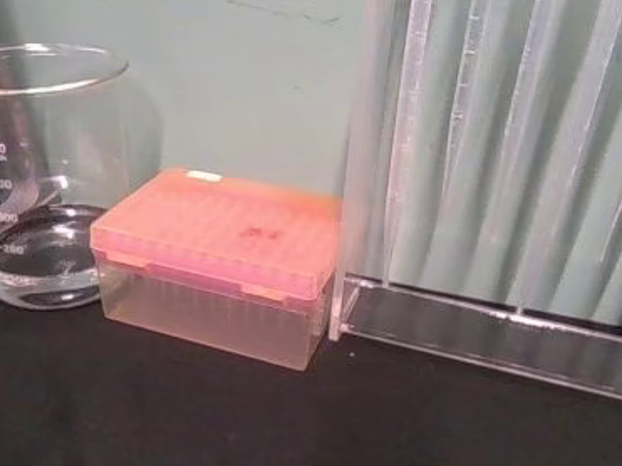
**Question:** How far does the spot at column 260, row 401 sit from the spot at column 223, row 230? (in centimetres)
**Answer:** 8.6

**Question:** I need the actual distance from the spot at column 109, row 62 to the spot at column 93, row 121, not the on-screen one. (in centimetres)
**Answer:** 4.4

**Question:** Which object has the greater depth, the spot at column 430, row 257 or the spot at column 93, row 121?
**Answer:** spot at column 430, row 257

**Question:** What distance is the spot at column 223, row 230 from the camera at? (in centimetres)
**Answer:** 32.4

